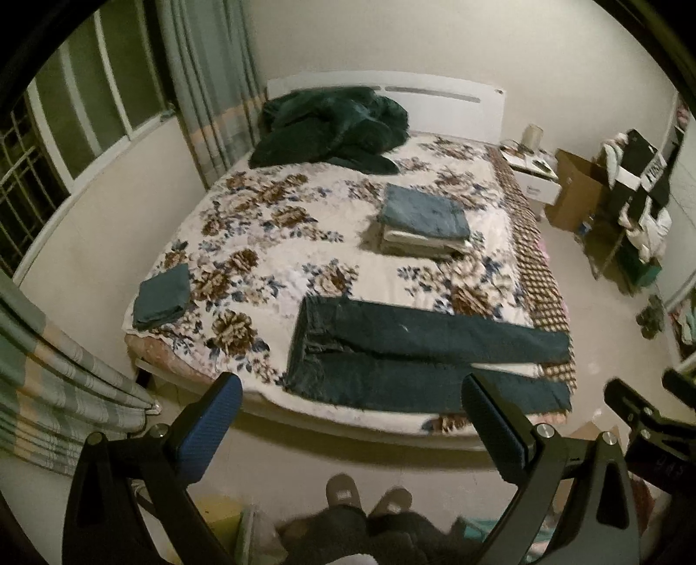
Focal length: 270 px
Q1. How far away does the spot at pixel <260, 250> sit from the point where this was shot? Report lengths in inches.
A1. 42.4

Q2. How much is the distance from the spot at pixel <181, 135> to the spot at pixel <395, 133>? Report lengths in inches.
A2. 58.2

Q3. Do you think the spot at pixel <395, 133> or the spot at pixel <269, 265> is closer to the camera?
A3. spot at pixel <269, 265>

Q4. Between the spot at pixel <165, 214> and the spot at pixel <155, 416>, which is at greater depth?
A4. spot at pixel <165, 214>

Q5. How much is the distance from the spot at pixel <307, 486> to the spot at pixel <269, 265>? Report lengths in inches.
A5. 39.1

